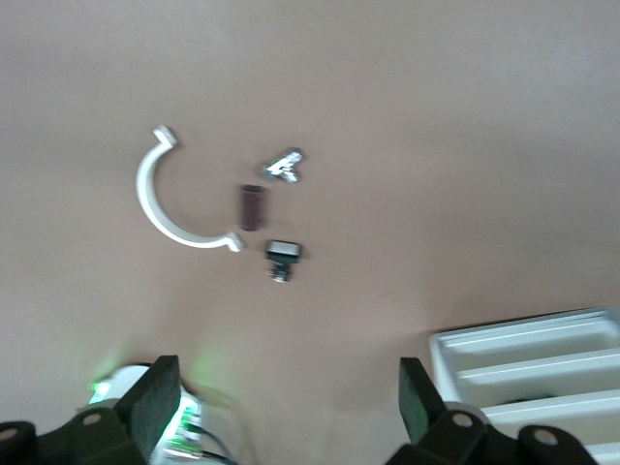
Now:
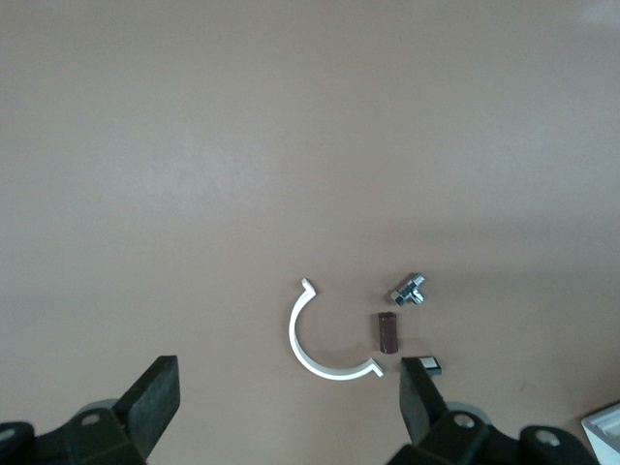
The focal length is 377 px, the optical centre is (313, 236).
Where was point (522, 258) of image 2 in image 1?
[423, 158]
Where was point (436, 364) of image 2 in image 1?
[298, 252]
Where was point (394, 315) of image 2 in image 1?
[263, 190]
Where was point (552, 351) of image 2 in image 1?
[426, 266]
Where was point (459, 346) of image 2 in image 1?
[329, 239]
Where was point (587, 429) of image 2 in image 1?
[434, 343]
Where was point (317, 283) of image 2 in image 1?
[180, 134]
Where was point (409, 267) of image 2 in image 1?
[288, 140]
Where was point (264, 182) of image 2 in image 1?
out of view
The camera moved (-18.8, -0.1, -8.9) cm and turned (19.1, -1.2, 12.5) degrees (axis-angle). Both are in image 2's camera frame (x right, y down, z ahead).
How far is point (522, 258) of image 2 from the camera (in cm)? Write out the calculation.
Match in image 1: (423, 158)
Lens distortion: small
With the camera's turn undone = (423, 158) rotated by (-19.1, 1.2, -12.5) degrees = (423, 261)
Disparity in x = 423 − 522 = -99 px
Pixels from centre = 423 − 313 = 110 px
Depth = (focal length × move right − pixels from centre × move ahead) / disparity = (377 × (-18.8) − 110 × (-8.9)) / (-99) = (-7087.6 − (-979)) / (-99) = -6108.6 / (-99) = 61.7 cm
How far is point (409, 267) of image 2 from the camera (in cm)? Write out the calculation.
Match in image 1: (288, 140)
Lens distortion: small
With the camera's turn undone = (288, 140) rotated by (-19.1, 1.2, -12.5) degrees = (290, 273)
Disparity in x = 290 − 409 = -119 px
Pixels from centre = 290 − 313 = -23 px
Depth = (focal length × move right − pixels from centre × move ahead) / disparity = (377 × (-18.8) − (-23) × (-8.9)) / (-119) = (-7087.6 − 204.7) / (-119) = -7292.3 / (-119) = 61.3 cm
